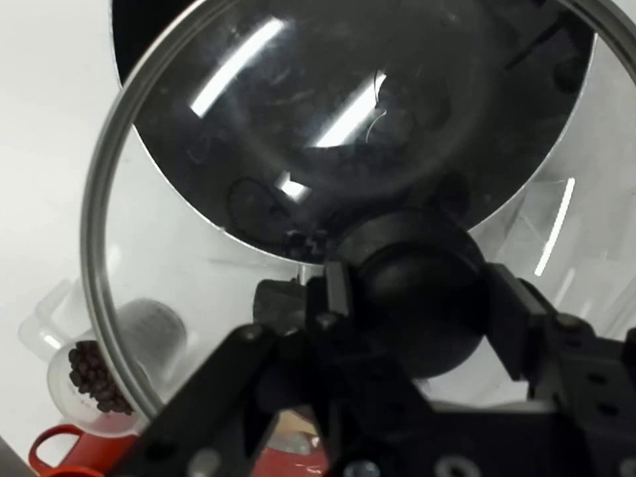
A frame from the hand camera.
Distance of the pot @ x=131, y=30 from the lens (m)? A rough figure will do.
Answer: 0.26 meters.
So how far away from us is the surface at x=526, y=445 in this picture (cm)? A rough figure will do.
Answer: 9 centimeters.
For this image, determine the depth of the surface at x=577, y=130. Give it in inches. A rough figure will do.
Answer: 14 inches.
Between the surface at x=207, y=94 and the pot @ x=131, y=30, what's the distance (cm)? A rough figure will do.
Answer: 10 centimeters.
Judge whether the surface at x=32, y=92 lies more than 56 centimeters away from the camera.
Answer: Nope.
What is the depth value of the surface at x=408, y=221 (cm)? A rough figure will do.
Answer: 16 centimeters.
